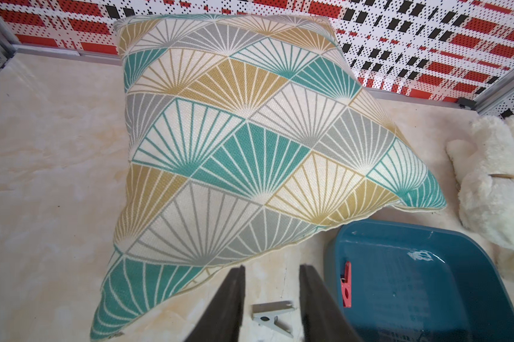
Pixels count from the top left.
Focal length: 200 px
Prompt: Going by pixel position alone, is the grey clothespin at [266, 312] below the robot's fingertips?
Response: yes

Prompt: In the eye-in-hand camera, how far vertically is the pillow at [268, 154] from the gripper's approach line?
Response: 0.004 m up

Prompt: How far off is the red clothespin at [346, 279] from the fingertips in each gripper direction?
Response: 0.111 m to the right / 0.188 m down / 0.128 m forward

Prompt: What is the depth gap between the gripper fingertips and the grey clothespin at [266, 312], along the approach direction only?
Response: 0.090 m

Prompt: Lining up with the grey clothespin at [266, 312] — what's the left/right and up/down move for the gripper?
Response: 0.005 m to the left / 0.194 m down

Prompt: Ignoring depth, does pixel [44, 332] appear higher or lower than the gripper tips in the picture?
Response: lower

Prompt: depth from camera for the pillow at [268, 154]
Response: 0.201 m

